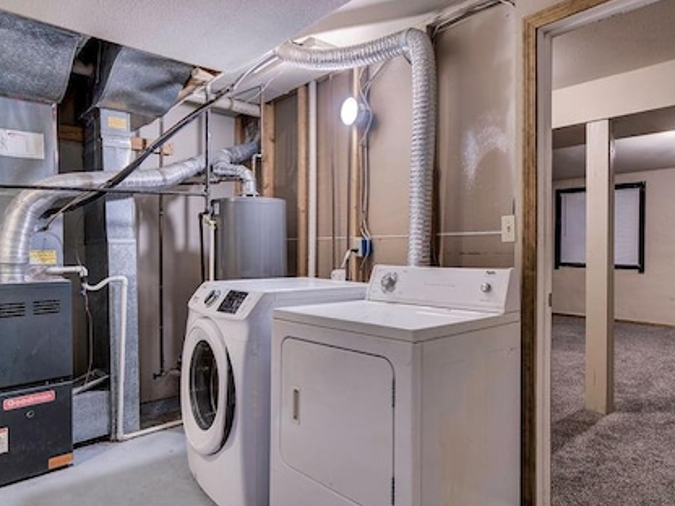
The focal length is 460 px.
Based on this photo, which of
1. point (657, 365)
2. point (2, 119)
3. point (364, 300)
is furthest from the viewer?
point (657, 365)

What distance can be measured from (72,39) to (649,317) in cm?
725

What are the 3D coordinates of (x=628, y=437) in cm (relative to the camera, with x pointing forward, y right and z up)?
(268, 178, -112)

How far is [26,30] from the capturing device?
214 centimetres

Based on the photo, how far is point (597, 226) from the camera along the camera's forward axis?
10.1ft

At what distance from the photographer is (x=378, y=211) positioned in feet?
8.98

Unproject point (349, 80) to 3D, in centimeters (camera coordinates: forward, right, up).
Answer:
(291, 9, 110)

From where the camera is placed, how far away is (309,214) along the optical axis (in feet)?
10.7

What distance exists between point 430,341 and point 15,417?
220 centimetres

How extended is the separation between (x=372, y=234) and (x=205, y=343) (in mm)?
1105

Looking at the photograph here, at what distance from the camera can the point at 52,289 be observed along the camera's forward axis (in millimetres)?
2554

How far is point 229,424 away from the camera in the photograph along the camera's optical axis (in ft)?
6.73

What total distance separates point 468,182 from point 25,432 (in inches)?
99.3

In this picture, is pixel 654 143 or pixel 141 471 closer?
pixel 141 471

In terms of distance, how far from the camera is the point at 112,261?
3.00 meters

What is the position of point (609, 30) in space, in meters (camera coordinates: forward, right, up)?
(2.32, 1.47, 1.20)

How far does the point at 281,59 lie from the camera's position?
2.64 meters

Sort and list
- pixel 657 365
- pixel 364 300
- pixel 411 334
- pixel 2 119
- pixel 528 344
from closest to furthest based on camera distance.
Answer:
pixel 411 334, pixel 528 344, pixel 364 300, pixel 2 119, pixel 657 365

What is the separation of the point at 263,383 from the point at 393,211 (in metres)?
1.20

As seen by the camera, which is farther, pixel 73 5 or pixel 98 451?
pixel 98 451

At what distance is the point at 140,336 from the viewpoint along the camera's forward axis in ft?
11.9

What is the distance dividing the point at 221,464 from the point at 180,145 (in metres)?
2.50

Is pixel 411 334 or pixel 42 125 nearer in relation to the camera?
pixel 411 334
